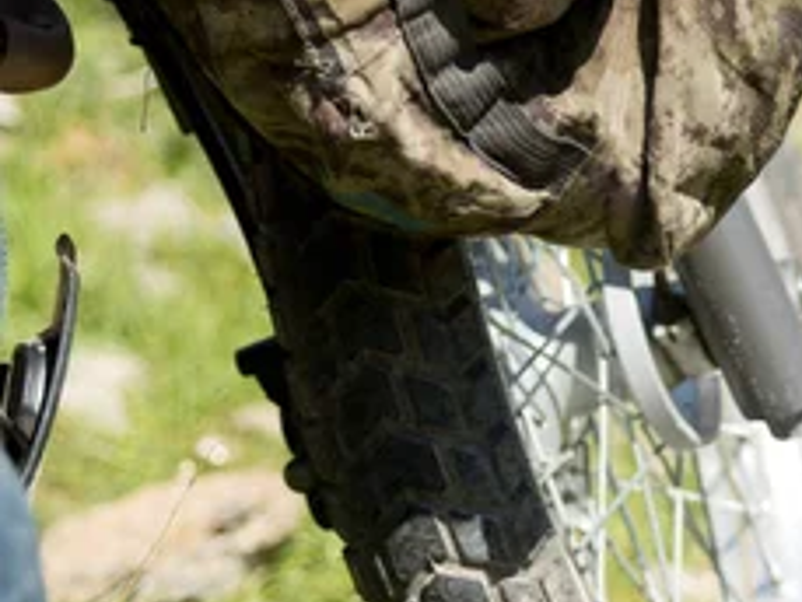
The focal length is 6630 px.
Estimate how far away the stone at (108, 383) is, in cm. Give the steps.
Edge pixels: (104, 344), (104, 434)
Real span ~ 14.7 cm
Span in the image = 434 - 344 = 90 px
Distance = focal length * real span / span in the image = 6630 * 14.7 / 90 = 1082.9 cm
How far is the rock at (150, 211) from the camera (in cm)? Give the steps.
Edge pixels: (100, 228), (202, 208)
Real span ~ 18.8 cm
Span in the image = sqrt((202 - 100)**2 + (228 - 208)**2) = 104 px
Distance = focal length * real span / span in the image = 6630 * 18.8 / 104 = 1198.5 cm
